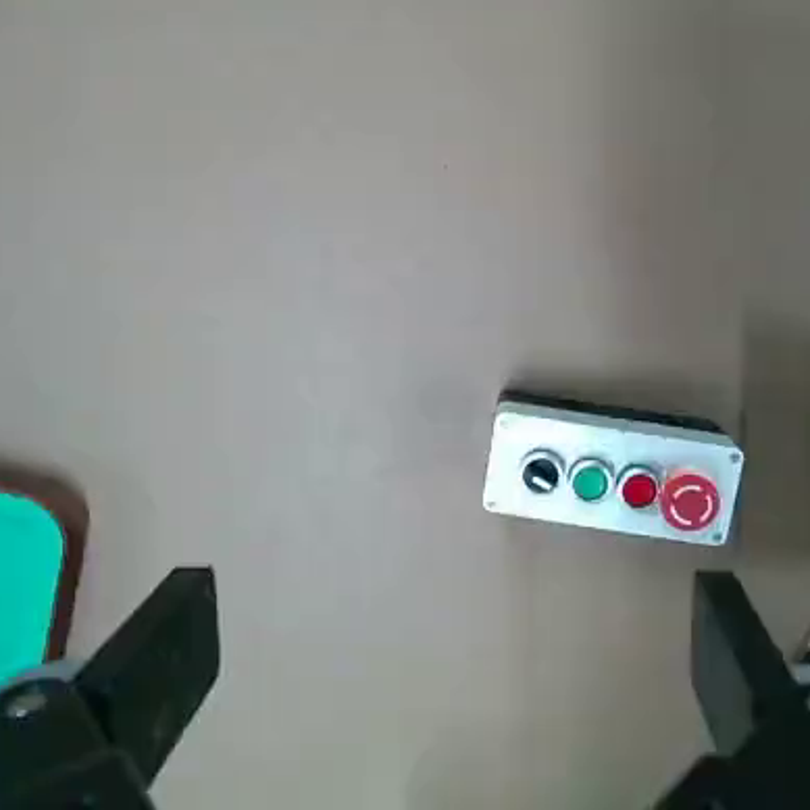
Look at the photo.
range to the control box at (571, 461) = 54.6cm
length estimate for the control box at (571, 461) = 17.0cm
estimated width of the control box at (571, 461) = 8.3cm
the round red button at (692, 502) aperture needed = 3.7cm
